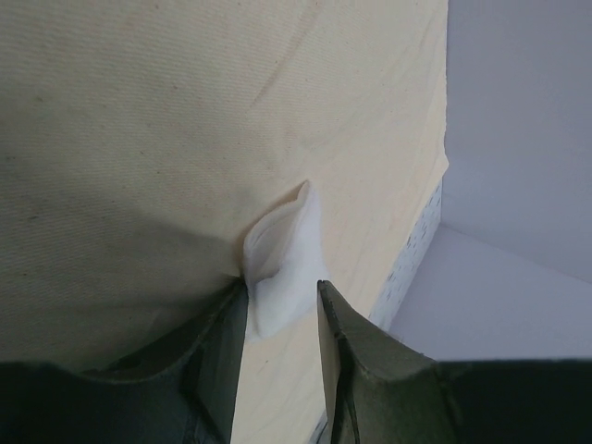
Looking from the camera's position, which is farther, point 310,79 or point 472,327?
point 472,327

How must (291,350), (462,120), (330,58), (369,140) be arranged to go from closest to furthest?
1. (330,58)
2. (369,140)
3. (291,350)
4. (462,120)

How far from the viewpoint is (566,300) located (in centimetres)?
78.7

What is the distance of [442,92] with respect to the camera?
293 millimetres

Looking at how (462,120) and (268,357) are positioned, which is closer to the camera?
(268,357)

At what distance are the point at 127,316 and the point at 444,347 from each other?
88.6 centimetres

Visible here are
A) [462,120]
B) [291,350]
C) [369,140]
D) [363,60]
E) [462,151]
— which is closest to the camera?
[363,60]

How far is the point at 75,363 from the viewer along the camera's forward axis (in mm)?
85

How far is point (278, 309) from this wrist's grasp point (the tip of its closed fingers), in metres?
0.032

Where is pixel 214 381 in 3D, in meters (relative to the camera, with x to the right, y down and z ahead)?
(-0.021, 0.037, 0.084)

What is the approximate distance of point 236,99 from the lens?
94 mm

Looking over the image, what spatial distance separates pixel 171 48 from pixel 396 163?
0.692 feet

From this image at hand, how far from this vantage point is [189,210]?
3.82 inches

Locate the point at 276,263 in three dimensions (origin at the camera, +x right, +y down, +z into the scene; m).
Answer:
(-0.011, 0.016, 0.152)

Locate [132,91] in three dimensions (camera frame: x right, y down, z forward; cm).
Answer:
(-3.3, -2.6, 6.9)

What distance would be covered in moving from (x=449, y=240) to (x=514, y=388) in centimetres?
92.4

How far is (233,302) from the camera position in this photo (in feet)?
0.380

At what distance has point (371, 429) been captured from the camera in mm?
57

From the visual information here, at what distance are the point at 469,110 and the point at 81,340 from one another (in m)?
0.380

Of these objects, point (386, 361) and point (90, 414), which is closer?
point (90, 414)

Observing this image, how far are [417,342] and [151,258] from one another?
0.882 meters

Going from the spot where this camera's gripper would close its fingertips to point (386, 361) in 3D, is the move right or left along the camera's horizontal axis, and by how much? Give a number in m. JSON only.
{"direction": "right", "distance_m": 0.025}

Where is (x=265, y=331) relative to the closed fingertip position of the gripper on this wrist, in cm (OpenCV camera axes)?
(-1.0, 2.7, 2.6)

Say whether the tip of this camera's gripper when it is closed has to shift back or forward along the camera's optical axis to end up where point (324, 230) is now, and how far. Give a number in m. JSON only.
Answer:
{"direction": "forward", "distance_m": 0.044}

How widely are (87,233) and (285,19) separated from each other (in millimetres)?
73

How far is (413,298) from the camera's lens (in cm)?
89.0

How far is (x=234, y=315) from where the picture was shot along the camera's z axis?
0.114m
